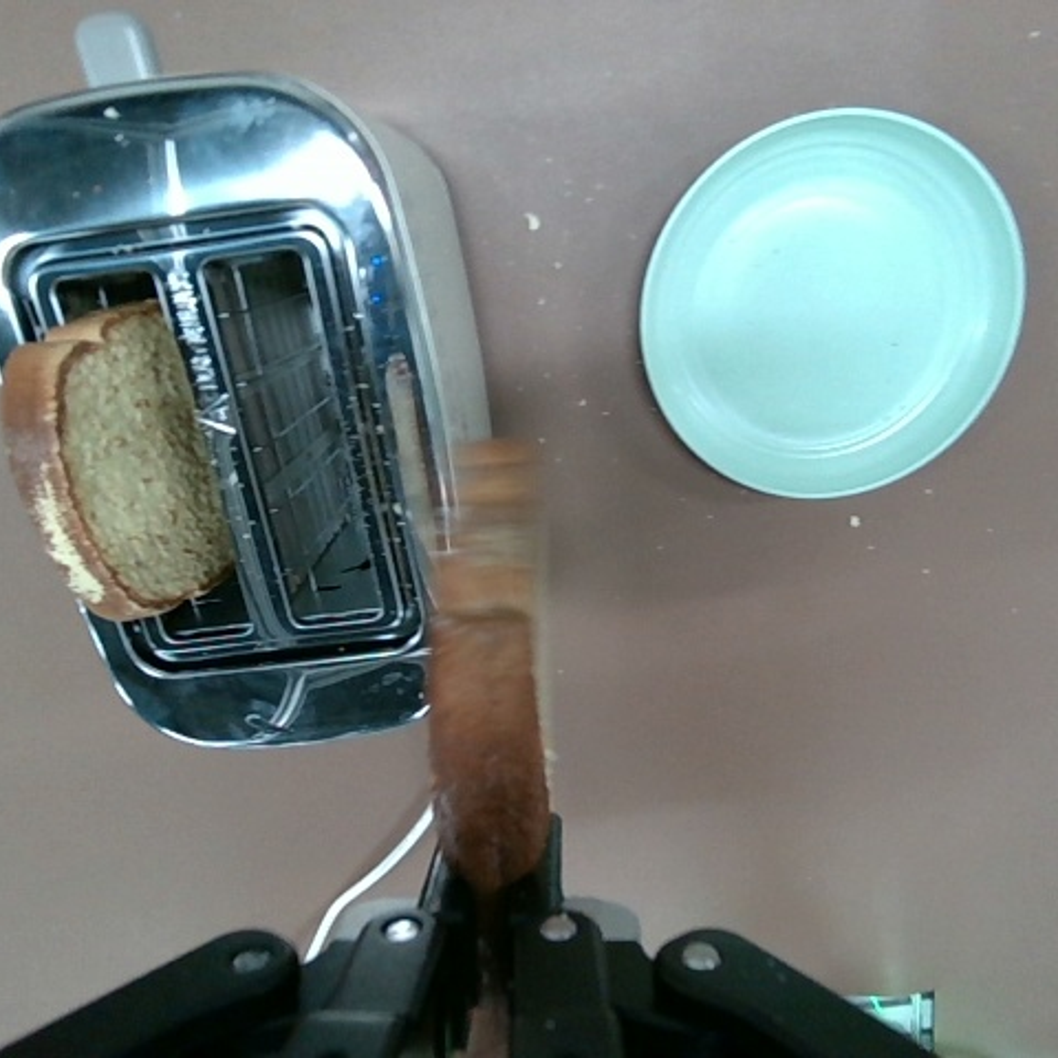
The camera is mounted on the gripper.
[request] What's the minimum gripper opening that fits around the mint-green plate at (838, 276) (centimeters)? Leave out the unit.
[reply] 19.8
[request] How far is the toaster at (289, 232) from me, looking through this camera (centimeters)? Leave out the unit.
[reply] 28.1
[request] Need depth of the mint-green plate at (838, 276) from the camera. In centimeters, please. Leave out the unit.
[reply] 45.5
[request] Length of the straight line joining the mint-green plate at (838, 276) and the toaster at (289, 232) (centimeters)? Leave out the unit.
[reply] 29.8
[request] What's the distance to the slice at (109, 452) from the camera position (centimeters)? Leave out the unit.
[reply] 28.1
